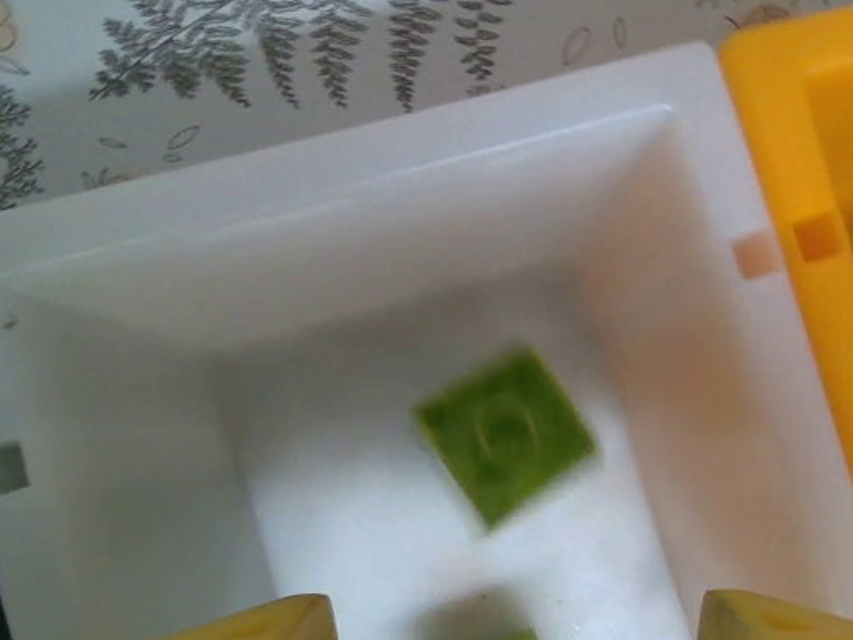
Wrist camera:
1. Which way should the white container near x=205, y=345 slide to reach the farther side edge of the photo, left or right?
Right.
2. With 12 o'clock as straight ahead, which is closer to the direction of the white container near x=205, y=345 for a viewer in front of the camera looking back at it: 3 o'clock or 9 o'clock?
3 o'clock.
